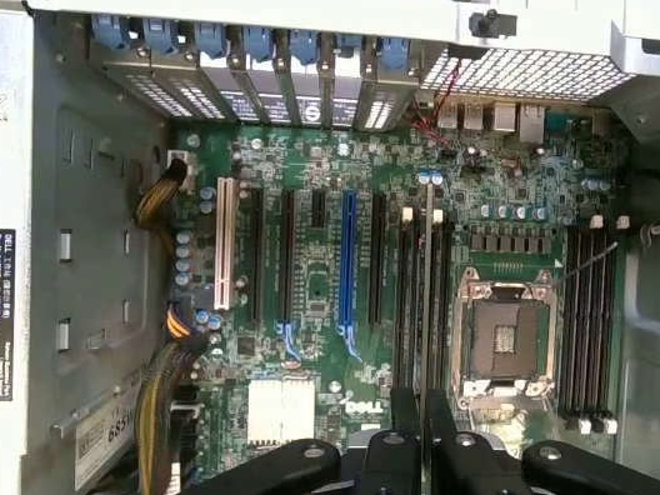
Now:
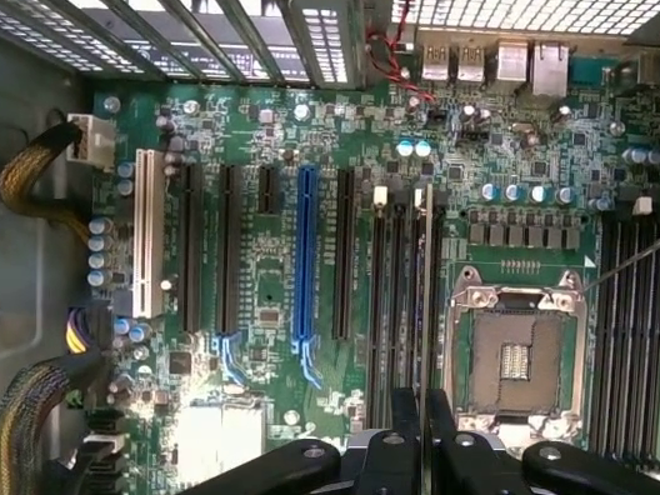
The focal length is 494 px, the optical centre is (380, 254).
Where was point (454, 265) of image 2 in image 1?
[459, 266]
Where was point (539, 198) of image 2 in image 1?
[522, 215]
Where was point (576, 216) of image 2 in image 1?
[548, 229]
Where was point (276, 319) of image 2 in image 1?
[323, 310]
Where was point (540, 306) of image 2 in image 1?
[523, 297]
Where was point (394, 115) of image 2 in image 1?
[414, 152]
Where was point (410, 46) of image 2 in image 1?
[431, 105]
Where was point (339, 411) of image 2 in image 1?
[371, 381]
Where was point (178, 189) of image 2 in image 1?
[248, 208]
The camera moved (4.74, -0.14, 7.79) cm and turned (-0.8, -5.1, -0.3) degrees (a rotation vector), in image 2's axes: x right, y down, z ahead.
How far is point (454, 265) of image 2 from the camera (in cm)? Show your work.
Match in image 1: (459, 266)
Lens distortion: small
Corrected for the turn = (459, 266) rotated by (0.8, 5.1, 0.3) degrees = (505, 260)
Parallax in x = 505 - 454 = 51 px
Pixels from centre = 505 - 380 = 125 px
Depth = (focal length · move right - pixels from centre · move ahead) / parallax = (494 · 4.74 - 125 · 7.79) / 51 = (2341.56 - 973.75) / 51 = 1367.81 / 51 = 26.8 cm
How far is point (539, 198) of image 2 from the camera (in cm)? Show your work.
Match in image 1: (522, 215)
Lens distortion: small
Corrected for the turn = (522, 215) rotated by (0.8, 5.1, 0.3) degrees = (571, 208)
Parallax in x = 571 - 539 = 32 px
Pixels from centre = 571 - 380 = 191 px
Depth = (focal length · move right - pixels from centre · move ahead) / parallax = (494 · 4.74 - 191 · 7.79) / 32 = (2341.56 - 1487.89) / 32 = 853.67 / 32 = 26.7 cm
